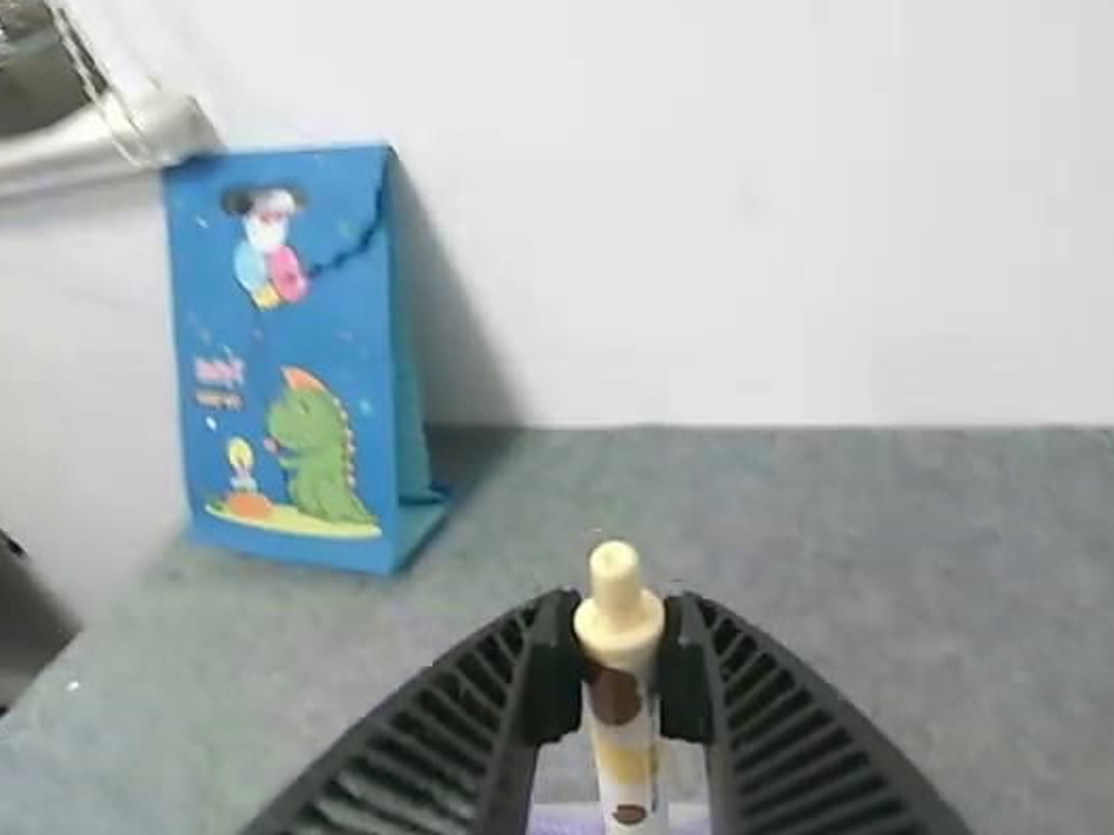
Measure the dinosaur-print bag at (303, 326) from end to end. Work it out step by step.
Physical size: about 27.0 cm
Endpoints: (289, 151), (323, 565)
Apparent size = sqrt((323 - 289)^2 + (565 - 151)^2) = 415 px
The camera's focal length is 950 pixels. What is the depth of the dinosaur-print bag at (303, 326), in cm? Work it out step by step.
Depth = focal length * physical size / apparent size = 950 * 27.0 / 415 = 61.8 cm
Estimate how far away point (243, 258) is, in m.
0.64
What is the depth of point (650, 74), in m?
0.49
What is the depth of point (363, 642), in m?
0.58
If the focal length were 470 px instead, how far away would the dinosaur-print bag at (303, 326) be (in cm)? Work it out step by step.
Depth = focal length * physical size / apparent size = 470 * 27.0 / 415 = 30.6 cm
